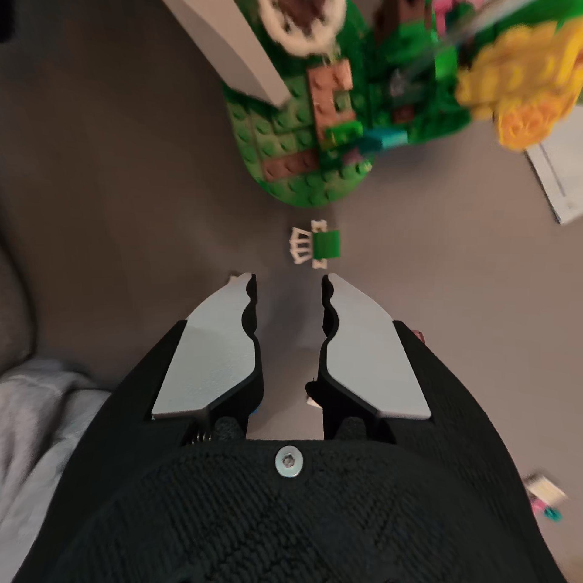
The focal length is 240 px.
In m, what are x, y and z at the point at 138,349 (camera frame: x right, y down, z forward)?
(-0.124, 0.047, 0.198)

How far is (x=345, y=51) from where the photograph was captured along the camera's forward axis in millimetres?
94

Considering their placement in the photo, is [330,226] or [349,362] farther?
[330,226]

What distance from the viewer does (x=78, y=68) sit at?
0.143 meters

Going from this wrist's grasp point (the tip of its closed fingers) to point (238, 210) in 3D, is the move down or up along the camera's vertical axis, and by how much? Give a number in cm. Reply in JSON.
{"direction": "up", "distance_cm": 4.4}

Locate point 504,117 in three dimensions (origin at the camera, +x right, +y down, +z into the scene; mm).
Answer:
(78, -64, 90)

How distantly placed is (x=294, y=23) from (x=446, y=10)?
5.4cm

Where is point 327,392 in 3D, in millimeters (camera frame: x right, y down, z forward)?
(11, 30, 72)

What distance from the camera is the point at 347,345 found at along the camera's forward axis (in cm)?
8.2

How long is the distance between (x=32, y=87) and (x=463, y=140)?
0.840 ft

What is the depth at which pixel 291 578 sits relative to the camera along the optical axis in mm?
37

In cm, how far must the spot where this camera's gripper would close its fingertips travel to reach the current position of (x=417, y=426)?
9.9

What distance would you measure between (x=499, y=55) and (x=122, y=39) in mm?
183

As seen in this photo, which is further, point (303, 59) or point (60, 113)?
point (60, 113)

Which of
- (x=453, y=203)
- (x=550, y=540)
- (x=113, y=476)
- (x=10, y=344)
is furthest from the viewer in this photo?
(x=550, y=540)

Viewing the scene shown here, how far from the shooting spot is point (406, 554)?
39 millimetres

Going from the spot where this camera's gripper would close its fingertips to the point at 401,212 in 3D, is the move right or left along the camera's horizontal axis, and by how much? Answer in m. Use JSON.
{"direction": "right", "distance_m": 0.068}

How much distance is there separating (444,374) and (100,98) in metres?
0.225

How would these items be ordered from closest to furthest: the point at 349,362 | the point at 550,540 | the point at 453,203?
1. the point at 349,362
2. the point at 453,203
3. the point at 550,540

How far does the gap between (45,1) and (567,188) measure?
1.009 ft

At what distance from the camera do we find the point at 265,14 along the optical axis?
0.079m

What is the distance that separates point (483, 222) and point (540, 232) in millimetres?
33

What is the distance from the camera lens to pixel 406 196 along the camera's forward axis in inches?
5.78

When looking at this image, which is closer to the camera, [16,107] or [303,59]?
[303,59]

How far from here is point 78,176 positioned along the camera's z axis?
162 mm

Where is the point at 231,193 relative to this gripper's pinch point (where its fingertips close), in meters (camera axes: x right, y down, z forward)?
(-0.038, -0.054, 0.012)

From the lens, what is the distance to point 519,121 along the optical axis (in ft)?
0.301
